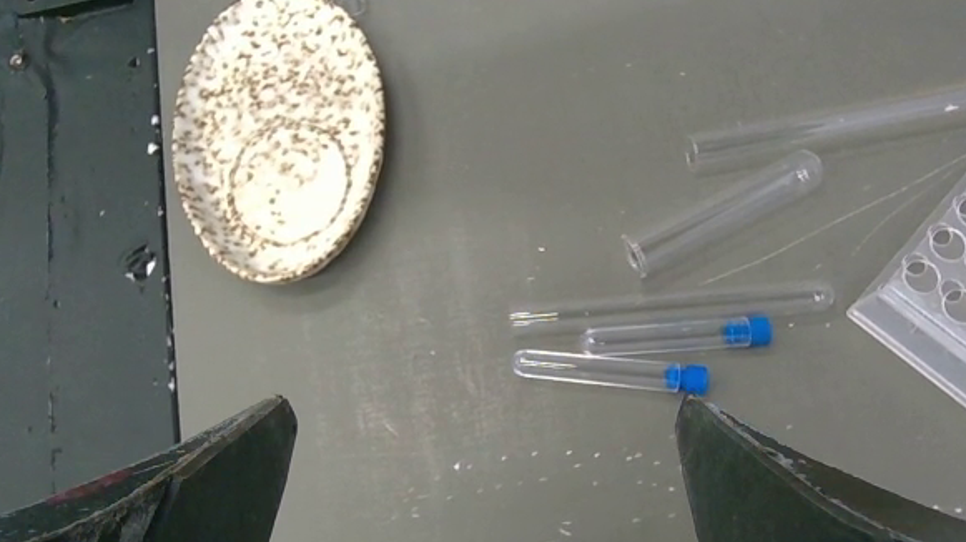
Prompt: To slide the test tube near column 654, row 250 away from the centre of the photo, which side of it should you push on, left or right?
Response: left

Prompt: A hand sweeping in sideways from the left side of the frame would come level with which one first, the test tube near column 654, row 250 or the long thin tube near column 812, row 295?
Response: the test tube

